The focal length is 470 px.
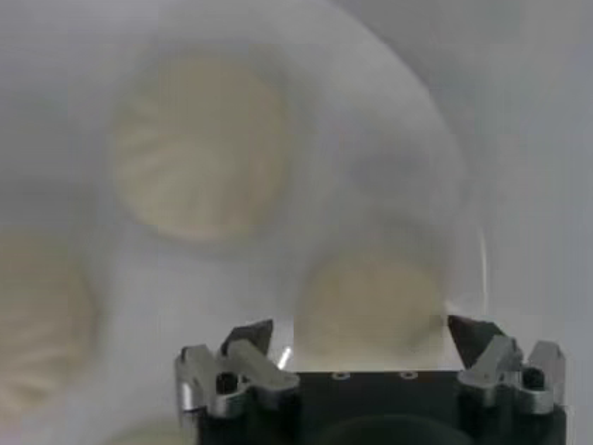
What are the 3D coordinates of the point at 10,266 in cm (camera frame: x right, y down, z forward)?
(-11.8, 1.8, 20.5)

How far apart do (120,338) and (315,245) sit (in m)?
0.10

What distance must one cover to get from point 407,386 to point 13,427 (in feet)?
0.56

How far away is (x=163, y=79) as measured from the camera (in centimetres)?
21.2

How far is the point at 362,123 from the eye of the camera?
23.1 centimetres

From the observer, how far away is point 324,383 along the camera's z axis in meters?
0.16

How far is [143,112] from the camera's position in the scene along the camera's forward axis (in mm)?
213

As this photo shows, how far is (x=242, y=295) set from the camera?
233 mm

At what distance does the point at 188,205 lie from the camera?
0.22 meters

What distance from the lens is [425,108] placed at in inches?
8.96

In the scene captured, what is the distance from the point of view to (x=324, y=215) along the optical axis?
0.24m

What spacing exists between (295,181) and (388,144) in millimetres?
51

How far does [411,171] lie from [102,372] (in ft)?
0.58

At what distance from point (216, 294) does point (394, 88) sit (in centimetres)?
13.3

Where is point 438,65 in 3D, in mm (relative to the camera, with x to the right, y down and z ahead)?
(81, -89, 257)

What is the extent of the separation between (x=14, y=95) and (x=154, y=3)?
6.7cm

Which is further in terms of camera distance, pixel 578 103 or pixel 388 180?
pixel 578 103

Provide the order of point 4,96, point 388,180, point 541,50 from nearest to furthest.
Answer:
point 4,96 → point 388,180 → point 541,50

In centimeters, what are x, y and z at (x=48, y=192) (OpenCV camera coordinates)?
(-10.4, -1.3, 20.8)

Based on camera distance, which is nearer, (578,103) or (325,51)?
(325,51)

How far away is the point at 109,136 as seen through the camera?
211 millimetres

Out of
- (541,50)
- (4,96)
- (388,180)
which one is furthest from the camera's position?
(541,50)

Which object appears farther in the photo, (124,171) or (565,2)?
(565,2)
